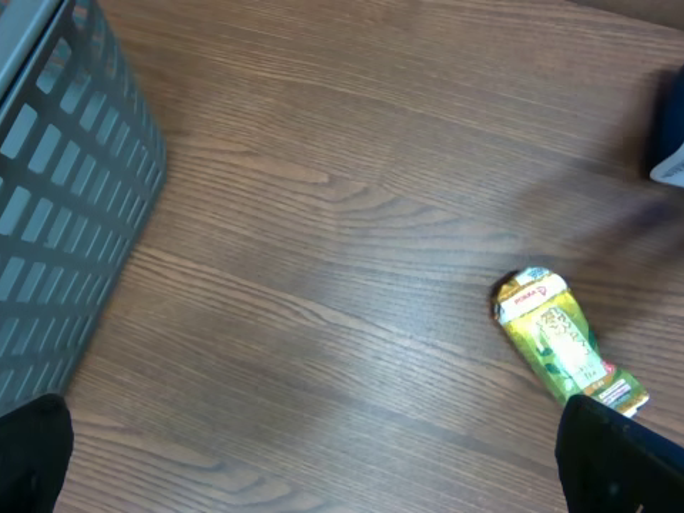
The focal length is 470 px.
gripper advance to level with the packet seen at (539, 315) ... 25.8 centimeters
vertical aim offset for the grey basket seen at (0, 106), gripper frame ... up: 4.5 centimeters
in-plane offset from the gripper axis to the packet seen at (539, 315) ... right: 19.8 centimeters / down: 14.3 centimeters
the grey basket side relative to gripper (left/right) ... left
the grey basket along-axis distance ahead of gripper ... 12.9 centimeters
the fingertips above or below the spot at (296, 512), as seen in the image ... above
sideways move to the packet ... right: 19.8 centimeters
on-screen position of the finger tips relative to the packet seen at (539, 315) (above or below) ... below
